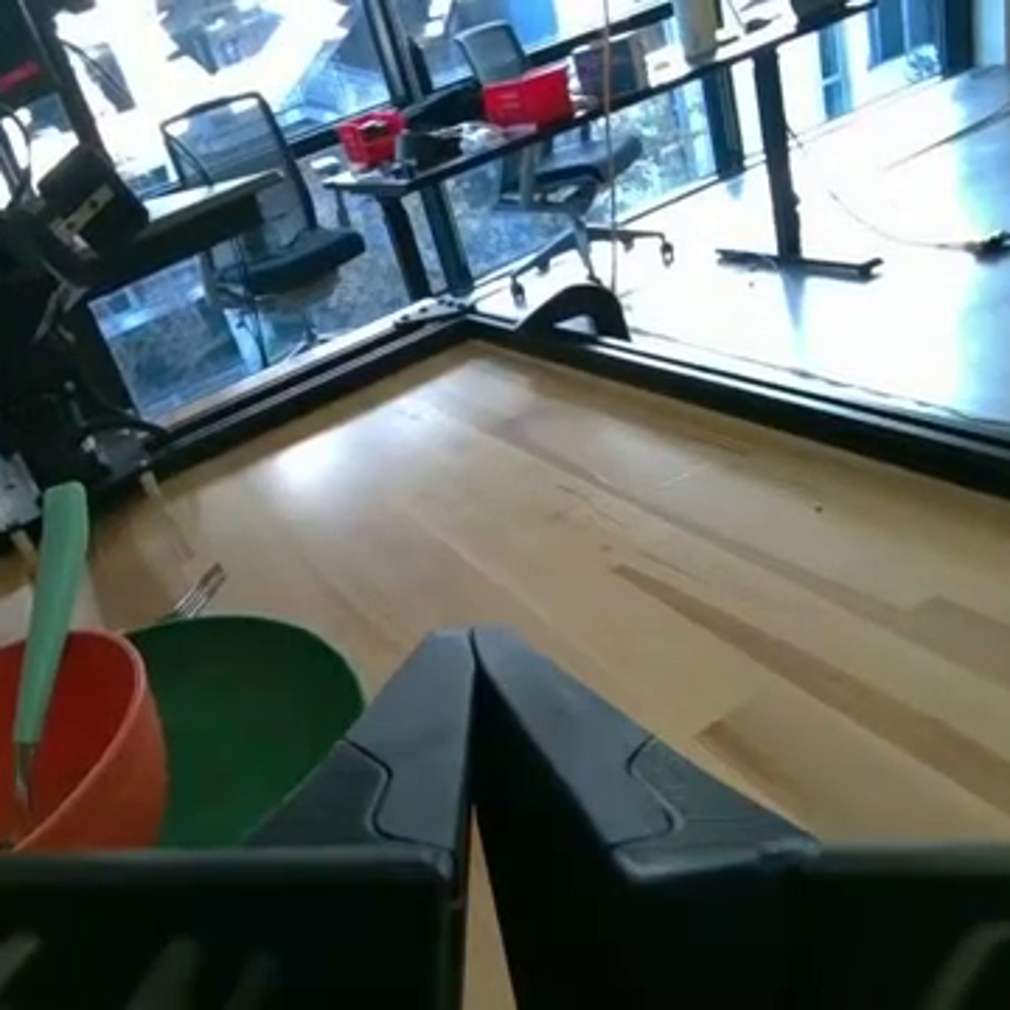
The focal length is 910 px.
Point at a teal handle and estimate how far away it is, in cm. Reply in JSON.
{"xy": [65, 503], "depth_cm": 38.7}
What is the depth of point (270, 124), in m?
3.454
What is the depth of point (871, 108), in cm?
485.8
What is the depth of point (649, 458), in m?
0.522
